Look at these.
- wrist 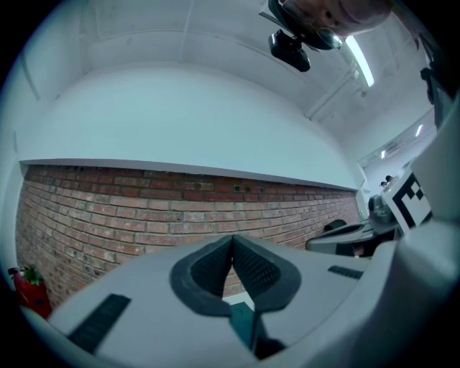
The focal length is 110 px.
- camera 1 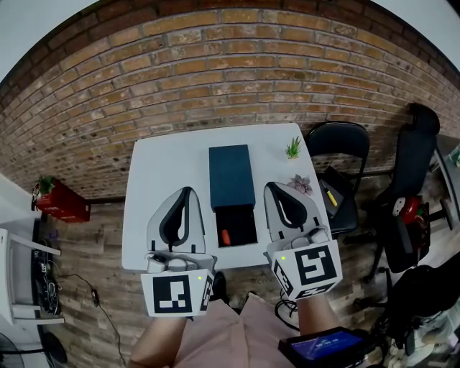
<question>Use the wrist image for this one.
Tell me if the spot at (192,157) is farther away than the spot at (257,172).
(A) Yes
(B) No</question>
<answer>B</answer>
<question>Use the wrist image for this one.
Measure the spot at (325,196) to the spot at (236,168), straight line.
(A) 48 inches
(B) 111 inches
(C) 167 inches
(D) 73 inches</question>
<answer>A</answer>
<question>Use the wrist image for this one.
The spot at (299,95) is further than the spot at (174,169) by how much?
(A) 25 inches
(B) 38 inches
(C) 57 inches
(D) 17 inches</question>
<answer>B</answer>
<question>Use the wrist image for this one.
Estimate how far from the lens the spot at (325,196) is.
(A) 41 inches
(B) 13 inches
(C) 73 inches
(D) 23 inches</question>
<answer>A</answer>
